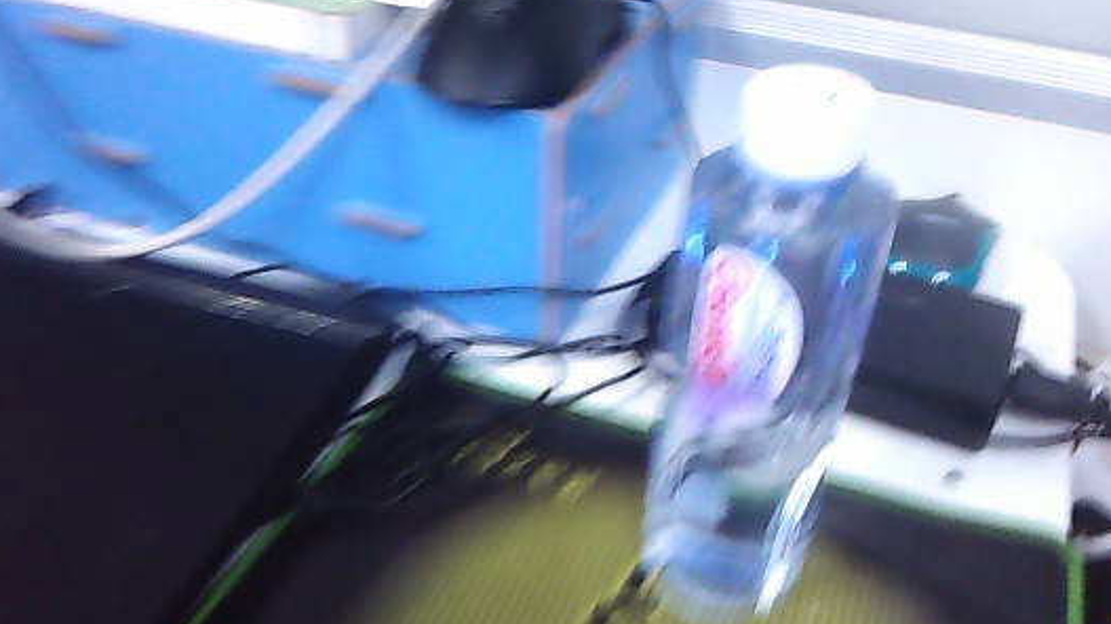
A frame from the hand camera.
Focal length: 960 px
Question: how far is it the white cap @ x=804, y=112 to the bottle @ x=770, y=298
(in cm)
Answer: 4.8 cm

Question: Depth estimate for the white cap, please. (in cm)
Answer: 24.2 cm

Question: Teleop here, how wide is the white cap so I can set the jaws? (in cm)
Answer: 3.3 cm

Question: Determine the physical width of the bottle. (in cm)
Answer: 5.8 cm

Question: The bottle — depth? (in cm)
Answer: 25.3 cm

